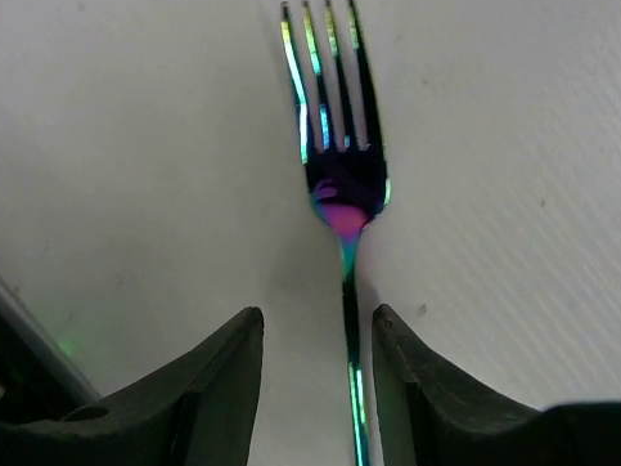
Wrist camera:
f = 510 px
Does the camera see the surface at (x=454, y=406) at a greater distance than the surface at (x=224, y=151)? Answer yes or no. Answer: No
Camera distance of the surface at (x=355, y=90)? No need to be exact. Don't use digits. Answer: One hundred thirty-seven millimetres
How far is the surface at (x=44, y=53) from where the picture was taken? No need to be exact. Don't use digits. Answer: One hundred sixty-four millimetres
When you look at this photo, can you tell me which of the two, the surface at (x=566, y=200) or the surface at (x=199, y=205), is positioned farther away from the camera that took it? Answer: The surface at (x=199, y=205)
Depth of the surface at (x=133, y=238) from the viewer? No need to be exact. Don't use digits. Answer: One hundred sixty-nine millimetres
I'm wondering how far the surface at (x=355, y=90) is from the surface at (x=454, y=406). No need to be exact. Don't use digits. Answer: Ninety millimetres
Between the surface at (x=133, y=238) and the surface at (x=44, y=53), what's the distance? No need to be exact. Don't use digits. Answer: Sixty-four millimetres
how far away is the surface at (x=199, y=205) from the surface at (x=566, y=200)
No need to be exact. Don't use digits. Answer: One hundred five millimetres
